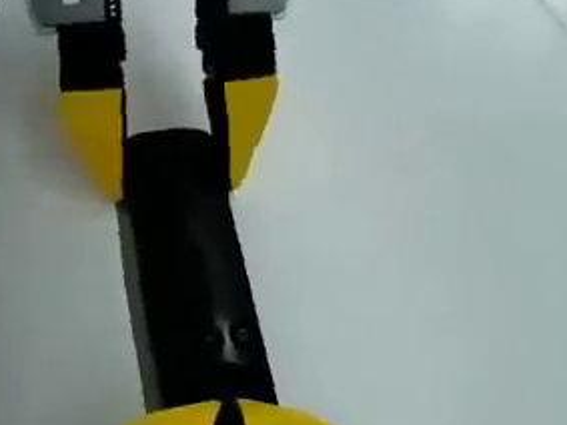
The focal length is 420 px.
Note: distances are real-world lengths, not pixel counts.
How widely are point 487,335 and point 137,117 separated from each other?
0.642ft

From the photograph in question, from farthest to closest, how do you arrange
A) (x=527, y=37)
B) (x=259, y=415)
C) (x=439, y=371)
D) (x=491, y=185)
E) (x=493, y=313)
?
(x=527, y=37), (x=491, y=185), (x=493, y=313), (x=439, y=371), (x=259, y=415)

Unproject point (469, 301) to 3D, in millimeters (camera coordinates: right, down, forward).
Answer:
(90, 42, 186)

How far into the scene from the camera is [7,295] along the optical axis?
0.133 metres

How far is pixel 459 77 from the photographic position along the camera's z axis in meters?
0.265

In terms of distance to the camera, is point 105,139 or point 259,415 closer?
point 259,415

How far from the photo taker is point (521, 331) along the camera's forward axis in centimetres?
18.7

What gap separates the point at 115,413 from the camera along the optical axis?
126 mm

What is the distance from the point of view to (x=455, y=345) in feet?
0.570

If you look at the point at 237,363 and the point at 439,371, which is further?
the point at 439,371

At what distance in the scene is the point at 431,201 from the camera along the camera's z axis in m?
0.206

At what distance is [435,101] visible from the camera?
24.4 cm

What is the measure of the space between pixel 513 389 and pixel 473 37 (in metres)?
0.265

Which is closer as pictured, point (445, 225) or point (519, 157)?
point (445, 225)

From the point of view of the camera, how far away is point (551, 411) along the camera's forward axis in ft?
0.562

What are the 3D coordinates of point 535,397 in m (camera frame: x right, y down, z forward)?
(0.132, 0.093, 0.172)

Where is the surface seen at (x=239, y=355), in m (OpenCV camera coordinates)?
(-0.014, 0.048, 0.136)

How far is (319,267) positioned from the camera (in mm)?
173

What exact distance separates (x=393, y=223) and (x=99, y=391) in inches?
5.68

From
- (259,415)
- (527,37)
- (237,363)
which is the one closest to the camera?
(259,415)

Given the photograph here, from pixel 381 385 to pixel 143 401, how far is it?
0.092m

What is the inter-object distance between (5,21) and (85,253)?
16.2cm

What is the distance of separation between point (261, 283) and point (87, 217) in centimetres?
7.5
